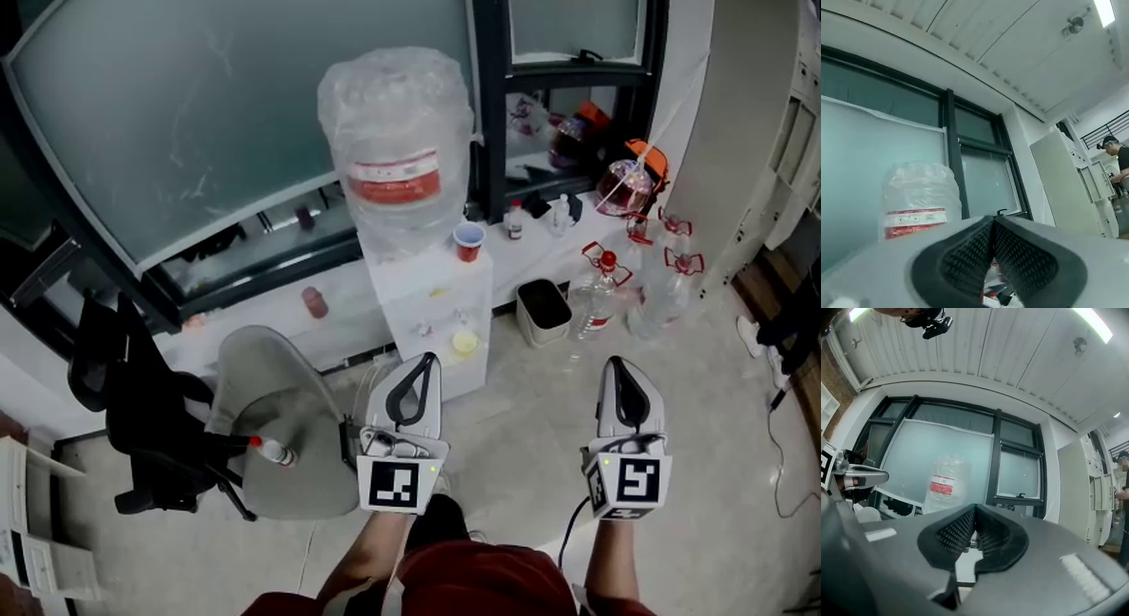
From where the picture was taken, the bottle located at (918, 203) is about 0.4 m away.
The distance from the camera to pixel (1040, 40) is 1.4 m.
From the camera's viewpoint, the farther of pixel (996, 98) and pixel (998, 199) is pixel (996, 98).
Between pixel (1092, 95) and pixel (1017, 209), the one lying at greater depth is pixel (1092, 95).
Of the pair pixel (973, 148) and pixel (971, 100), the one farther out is pixel (971, 100).
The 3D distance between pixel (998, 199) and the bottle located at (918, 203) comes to 1.2 m.
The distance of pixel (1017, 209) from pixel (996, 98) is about 1.5 m.
